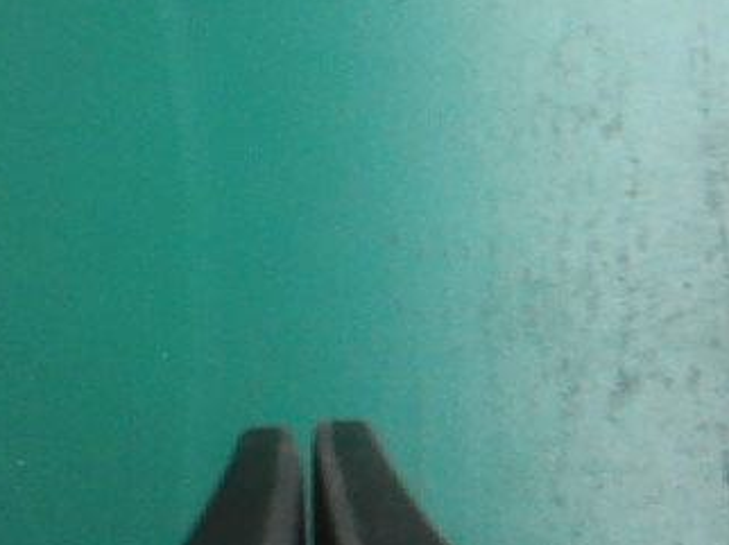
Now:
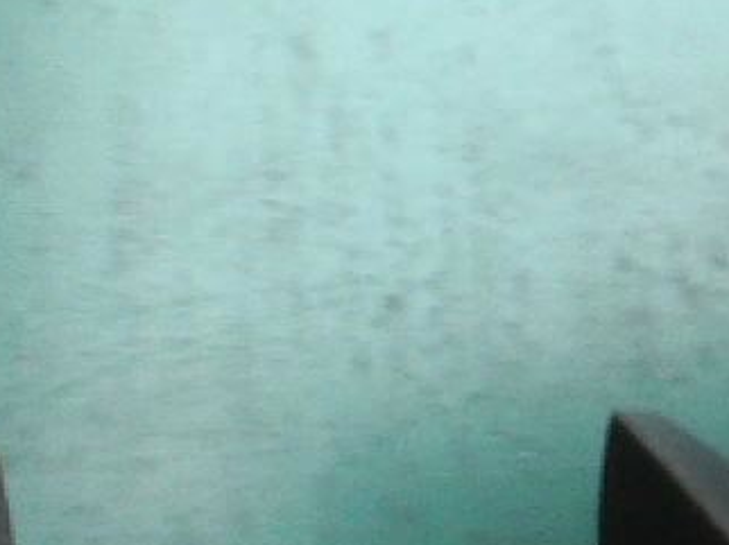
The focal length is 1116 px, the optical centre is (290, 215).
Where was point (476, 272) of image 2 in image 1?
out of view
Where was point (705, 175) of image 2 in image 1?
out of view
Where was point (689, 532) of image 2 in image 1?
on the gripper
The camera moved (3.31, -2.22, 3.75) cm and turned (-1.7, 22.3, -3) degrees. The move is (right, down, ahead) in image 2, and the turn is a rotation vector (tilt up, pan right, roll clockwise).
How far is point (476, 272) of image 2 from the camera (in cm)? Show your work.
Same point in image 1: out of view, so can't triangulate
Estimated depth ≈ 28.9 cm
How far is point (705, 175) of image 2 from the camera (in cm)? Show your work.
Same point in image 1: out of view, so can't triangulate
Estimated depth ≈ 30.0 cm
